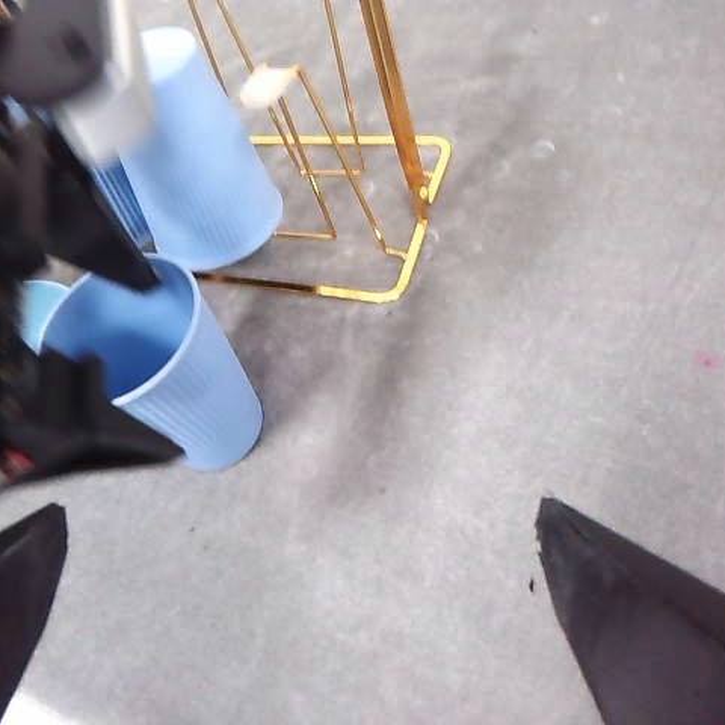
hand lateral shift for the cup @ 168,376 = left by 2.2 inches
the cup @ 168,376 forward separation from the jaw tips along the gripper's pointing direction = 6.2 inches
